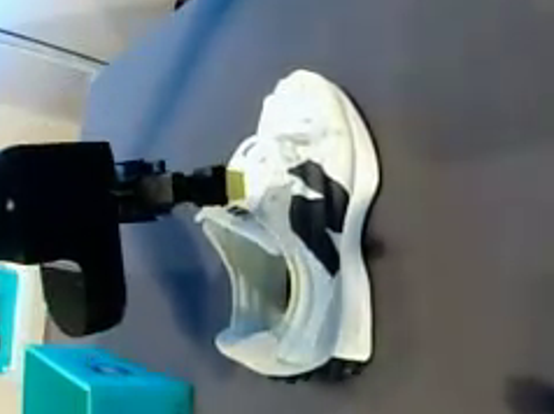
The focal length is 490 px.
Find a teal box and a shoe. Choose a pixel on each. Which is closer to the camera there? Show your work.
Teal box: pixel (145, 398), depth ≈ 54.6 cm
Shoe: pixel (285, 243), depth ≈ 37.3 cm
Compare the depths: 37.3 < 54.6
Closer to the camera: shoe
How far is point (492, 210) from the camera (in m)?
0.355
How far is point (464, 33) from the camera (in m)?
0.390
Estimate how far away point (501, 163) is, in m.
0.354
